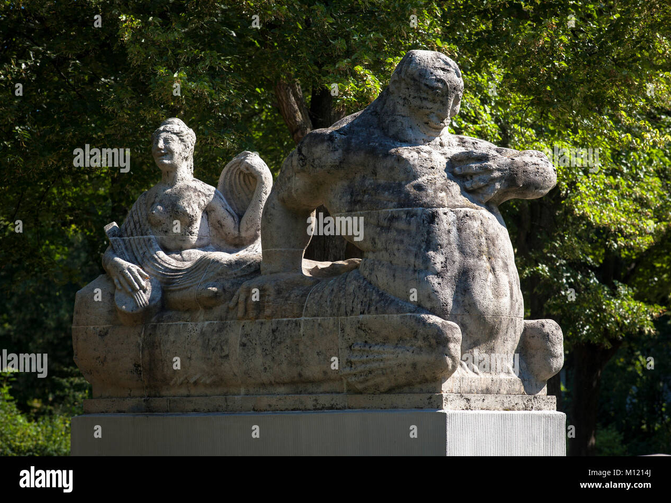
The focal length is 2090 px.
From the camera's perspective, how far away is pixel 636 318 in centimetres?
2984

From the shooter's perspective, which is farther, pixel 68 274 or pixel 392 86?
pixel 68 274

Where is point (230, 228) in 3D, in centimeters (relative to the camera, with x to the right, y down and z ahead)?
(-80, -17, 1593)

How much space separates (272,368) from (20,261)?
53.5 ft

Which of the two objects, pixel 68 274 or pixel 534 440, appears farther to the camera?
pixel 68 274

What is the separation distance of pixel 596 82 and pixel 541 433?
13.0 metres

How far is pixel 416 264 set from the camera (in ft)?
41.2

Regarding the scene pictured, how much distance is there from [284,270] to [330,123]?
11.9 meters

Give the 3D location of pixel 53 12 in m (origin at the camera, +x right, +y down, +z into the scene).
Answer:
(-3.49, -2.96, 25.83)

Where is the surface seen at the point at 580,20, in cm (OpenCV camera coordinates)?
(321, -302, 2734)

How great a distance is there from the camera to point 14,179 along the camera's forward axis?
85.1 feet

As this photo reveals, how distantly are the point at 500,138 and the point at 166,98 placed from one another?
259 inches

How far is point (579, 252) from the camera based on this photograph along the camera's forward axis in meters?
29.6

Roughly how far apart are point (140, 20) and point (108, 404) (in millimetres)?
8444

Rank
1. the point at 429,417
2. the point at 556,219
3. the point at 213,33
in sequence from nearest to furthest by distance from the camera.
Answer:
1. the point at 429,417
2. the point at 213,33
3. the point at 556,219

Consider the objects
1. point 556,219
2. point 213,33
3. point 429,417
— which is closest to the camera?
point 429,417

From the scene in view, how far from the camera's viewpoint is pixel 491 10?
26.3 meters

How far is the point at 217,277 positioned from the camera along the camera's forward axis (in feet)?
48.0

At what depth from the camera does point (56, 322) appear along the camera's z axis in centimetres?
4512

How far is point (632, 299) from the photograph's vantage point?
30.9 m

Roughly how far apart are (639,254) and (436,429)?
22.7 metres

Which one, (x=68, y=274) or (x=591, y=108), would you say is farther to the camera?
(x=68, y=274)

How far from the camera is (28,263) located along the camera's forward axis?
29.3 meters
